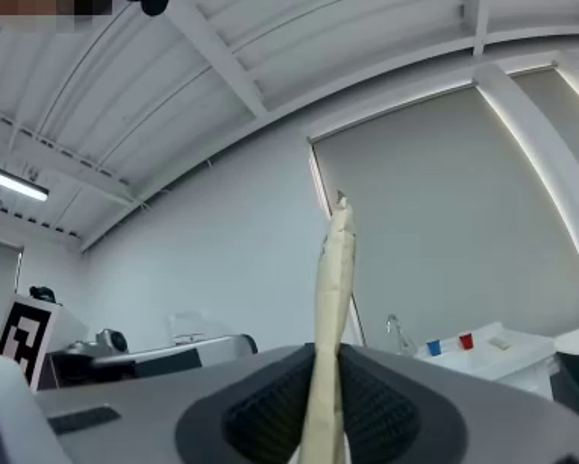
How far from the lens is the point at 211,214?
1996mm

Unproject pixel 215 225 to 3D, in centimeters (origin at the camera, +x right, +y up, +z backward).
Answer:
(-62.3, 5.7, -192.8)

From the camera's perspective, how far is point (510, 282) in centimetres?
97.1

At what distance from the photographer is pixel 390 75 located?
5.111 ft

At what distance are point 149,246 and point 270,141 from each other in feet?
5.605

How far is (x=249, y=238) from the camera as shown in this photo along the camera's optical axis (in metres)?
1.713

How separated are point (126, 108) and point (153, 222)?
122.3 centimetres

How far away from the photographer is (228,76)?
1425mm

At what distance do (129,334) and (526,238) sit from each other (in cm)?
362.7

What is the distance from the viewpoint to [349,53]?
1.502 metres

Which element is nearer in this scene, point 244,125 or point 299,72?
point 299,72

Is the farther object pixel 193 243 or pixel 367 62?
pixel 193 243

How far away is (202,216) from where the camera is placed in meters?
2.048

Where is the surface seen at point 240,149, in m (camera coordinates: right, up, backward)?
(-0.470, 0.766, -2.078)

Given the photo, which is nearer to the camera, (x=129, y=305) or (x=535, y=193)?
(x=535, y=193)

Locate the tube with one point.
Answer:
[332,316]

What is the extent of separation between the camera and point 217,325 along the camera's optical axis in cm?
163.4

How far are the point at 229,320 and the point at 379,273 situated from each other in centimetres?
110.0
